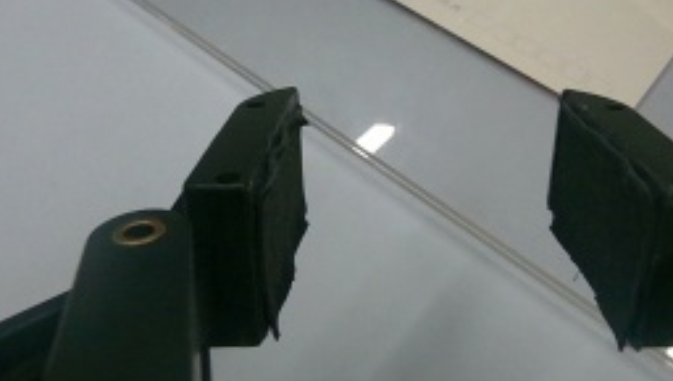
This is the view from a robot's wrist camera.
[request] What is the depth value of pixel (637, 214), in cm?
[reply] About 7.8 centimetres
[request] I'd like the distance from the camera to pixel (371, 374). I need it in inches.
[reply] About 5.4 inches
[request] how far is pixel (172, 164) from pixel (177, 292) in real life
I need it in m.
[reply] About 0.114 metres
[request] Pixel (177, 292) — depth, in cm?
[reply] About 6.6 centimetres
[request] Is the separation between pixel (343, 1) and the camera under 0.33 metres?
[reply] Yes
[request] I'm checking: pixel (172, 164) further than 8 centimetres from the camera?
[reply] Yes
